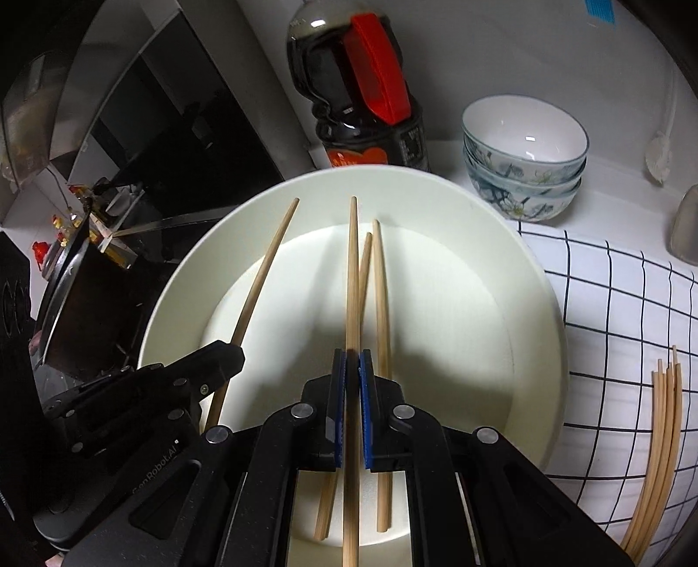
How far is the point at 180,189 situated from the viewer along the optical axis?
1.160 ft

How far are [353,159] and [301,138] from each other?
15.7 cm

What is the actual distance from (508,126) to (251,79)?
265mm

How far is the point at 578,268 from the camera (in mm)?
164

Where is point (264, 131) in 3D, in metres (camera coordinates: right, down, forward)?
(-0.097, -0.187, 0.248)

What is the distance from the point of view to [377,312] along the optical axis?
0.187m

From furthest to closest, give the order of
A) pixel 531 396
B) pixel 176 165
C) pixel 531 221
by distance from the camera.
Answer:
pixel 176 165 → pixel 531 221 → pixel 531 396

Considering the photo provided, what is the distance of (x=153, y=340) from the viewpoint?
183mm

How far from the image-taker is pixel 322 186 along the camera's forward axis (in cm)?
21.1

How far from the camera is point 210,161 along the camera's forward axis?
0.287 metres

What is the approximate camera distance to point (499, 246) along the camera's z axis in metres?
0.140

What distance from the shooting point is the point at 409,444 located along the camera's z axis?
6.5cm

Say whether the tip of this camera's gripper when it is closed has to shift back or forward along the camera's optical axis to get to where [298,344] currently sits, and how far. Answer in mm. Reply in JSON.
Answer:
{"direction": "forward", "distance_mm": 69}

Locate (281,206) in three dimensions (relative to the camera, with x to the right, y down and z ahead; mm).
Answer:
(-62, -81, 225)

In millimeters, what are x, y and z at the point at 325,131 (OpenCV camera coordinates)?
(-22, -146, 203)

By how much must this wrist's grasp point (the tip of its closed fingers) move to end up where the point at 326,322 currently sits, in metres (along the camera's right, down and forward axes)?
(-0.019, -0.017, 0.071)

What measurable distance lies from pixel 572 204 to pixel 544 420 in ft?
0.843

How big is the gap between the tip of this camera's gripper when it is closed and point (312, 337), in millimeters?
75

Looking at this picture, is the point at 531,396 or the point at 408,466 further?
the point at 531,396

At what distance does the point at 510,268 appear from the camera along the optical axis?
13.6 cm

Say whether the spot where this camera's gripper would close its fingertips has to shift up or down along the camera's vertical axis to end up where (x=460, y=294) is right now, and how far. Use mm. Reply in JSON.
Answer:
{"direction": "up", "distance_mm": 38}

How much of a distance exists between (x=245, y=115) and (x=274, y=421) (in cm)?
28.5

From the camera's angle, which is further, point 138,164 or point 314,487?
point 138,164

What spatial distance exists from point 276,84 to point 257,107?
0.173 ft

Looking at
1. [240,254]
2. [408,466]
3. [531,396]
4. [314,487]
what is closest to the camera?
[408,466]

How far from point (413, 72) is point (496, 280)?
0.229 meters

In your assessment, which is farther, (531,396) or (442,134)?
(442,134)
